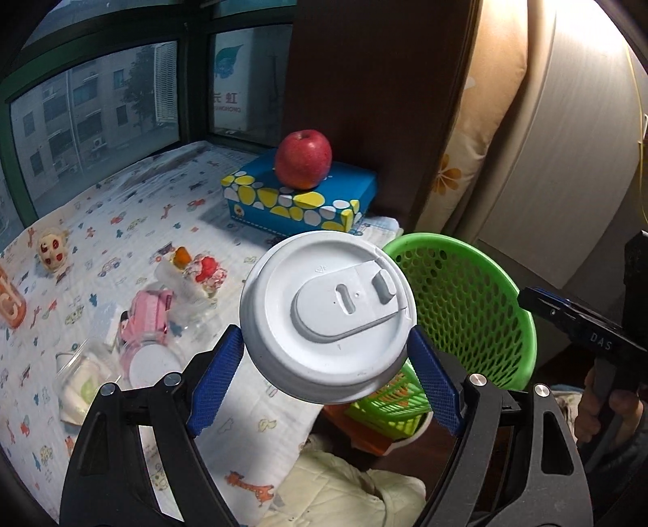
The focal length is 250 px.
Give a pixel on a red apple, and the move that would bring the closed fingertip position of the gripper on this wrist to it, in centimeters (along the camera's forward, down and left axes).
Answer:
(304, 159), offset (18.3, -17.2, 2.9)

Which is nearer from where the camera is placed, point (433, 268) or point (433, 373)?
point (433, 373)

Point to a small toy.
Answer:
[53, 249]

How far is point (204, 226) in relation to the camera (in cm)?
41.4

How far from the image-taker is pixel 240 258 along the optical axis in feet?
1.21

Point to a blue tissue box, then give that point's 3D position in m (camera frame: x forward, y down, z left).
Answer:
(300, 199), at (0.338, -0.087, 0.036)

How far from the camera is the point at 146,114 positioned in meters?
0.52

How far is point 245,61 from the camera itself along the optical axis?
70.3 cm

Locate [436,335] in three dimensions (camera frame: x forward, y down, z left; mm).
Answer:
(471, 154, -232)

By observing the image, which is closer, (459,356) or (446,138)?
(446,138)

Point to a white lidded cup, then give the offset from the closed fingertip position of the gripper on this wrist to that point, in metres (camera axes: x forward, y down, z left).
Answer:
(328, 316), offset (-0.025, -0.011, -0.001)

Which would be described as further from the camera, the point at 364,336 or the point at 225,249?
the point at 225,249

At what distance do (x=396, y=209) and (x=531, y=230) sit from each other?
0.43m

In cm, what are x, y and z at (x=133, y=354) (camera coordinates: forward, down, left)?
(21.9, 11.1, 23.2)

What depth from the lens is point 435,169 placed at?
39.7cm

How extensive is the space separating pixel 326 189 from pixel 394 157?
0.14m

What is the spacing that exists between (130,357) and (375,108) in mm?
507

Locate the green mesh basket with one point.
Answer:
(470, 308)

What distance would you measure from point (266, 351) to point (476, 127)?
71.0cm

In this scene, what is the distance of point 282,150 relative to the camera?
0.32 metres

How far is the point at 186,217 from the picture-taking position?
42.8 cm

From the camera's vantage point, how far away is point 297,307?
0.11 metres

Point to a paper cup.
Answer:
(83, 391)
